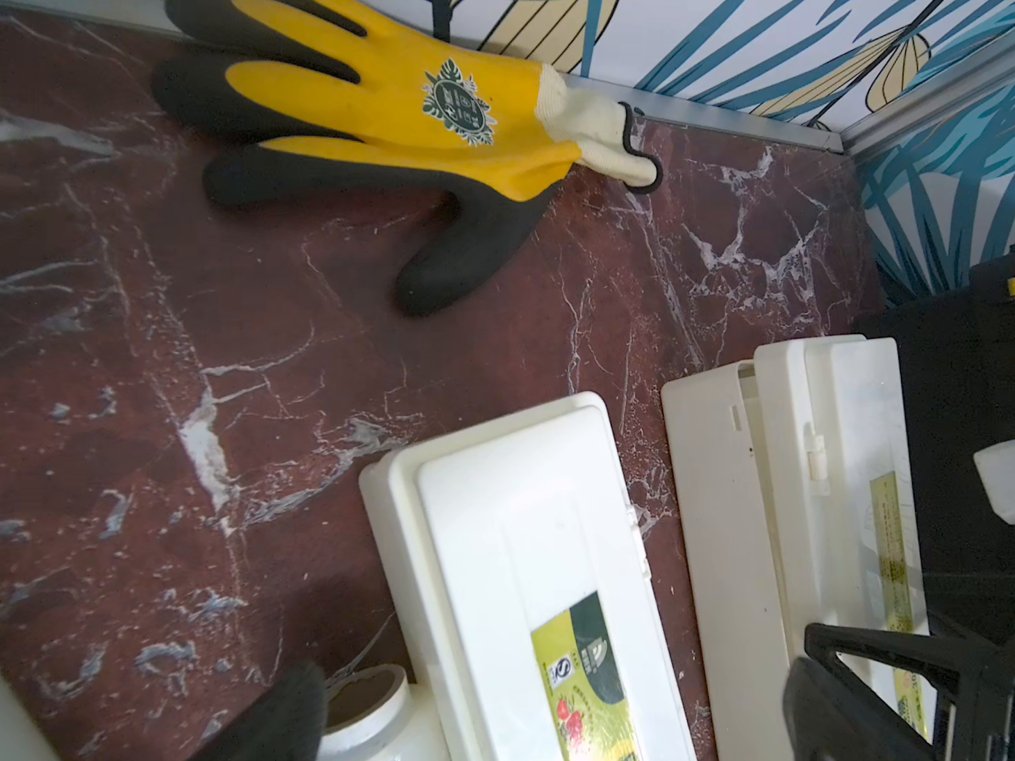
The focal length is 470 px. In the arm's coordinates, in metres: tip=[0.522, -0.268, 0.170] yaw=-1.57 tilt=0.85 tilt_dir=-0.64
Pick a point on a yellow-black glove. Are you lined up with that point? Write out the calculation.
Yellow-black glove: at (407, 123)
Going straight down, the gripper lands at: (440, 620)
Error right in the picture ≈ -0.005 m
Error up in the picture ≈ 0.199 m
Picture right, in the arm's axes = (cos(yaw), sin(yaw)) = (cos(-1.57), sin(-1.57)) = (0.001, -1.000)
Picture up, in the arm's axes = (-sin(yaw), cos(yaw)) = (1.000, 0.001)
Move = error right × picture right + error up × picture up = -0.005 × (0.001, -1.000) + 0.199 × (1.000, 0.001) = (0.199, 0.005) m
Target = tip + move = (0.522, -0.268) + (0.199, 0.005) = (0.721, -0.263) m
Distance to move = √(0.199² + 0.005²) = 0.199 m
Lined up (within 0.02 m)? 0.199 ≥ 0.02, so no
